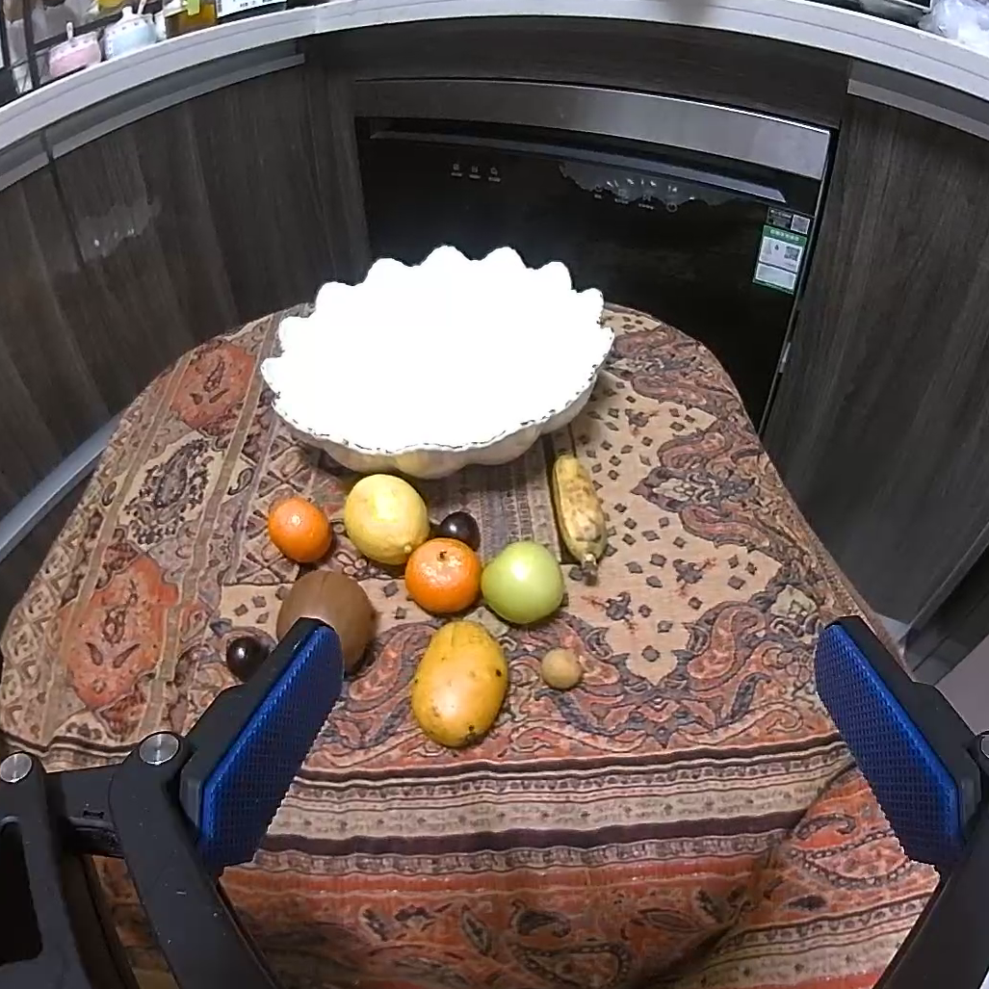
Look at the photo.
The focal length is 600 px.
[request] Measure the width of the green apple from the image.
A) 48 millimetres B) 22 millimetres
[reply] A
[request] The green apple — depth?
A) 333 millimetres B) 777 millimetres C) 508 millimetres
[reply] A
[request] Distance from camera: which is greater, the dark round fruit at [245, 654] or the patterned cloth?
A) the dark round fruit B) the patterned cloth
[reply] A
